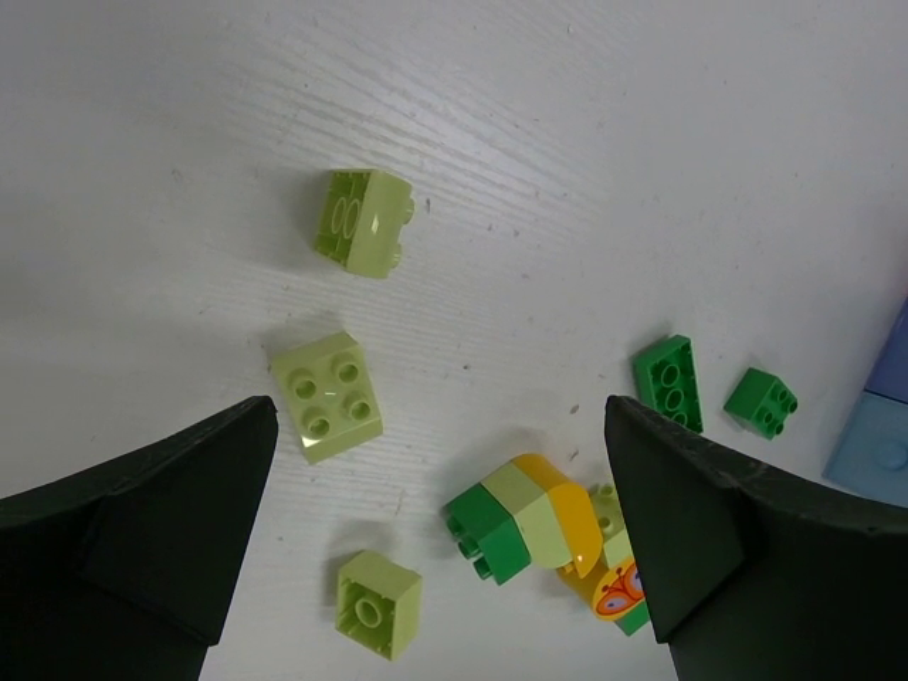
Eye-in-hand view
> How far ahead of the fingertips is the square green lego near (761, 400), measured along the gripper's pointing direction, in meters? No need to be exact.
0.10
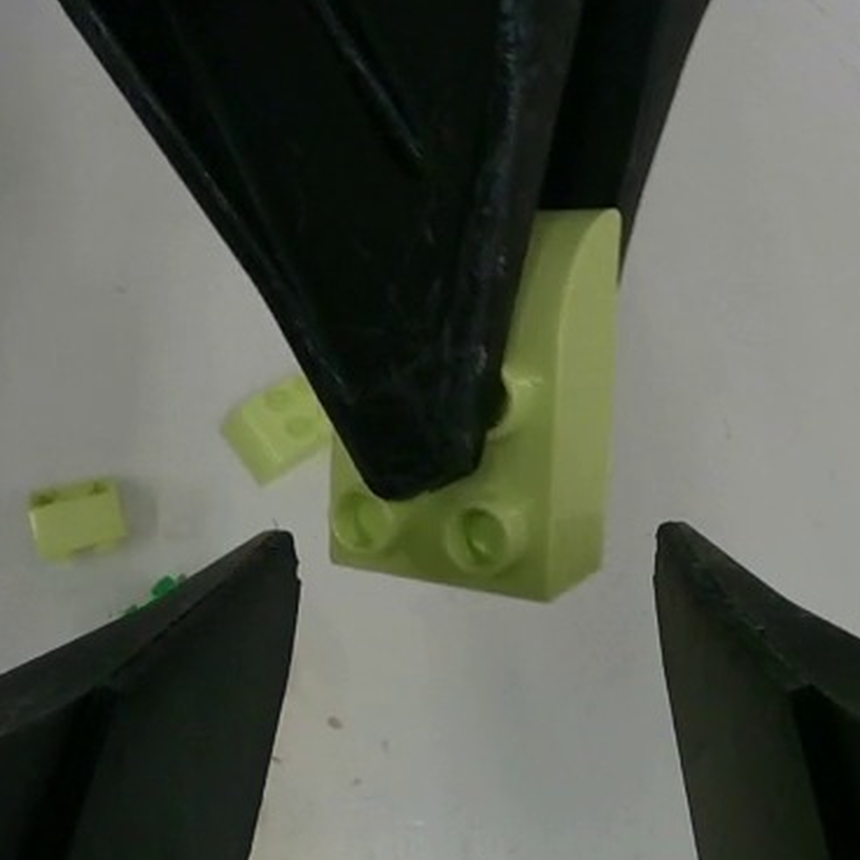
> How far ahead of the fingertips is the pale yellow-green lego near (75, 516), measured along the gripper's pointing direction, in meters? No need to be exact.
0.12
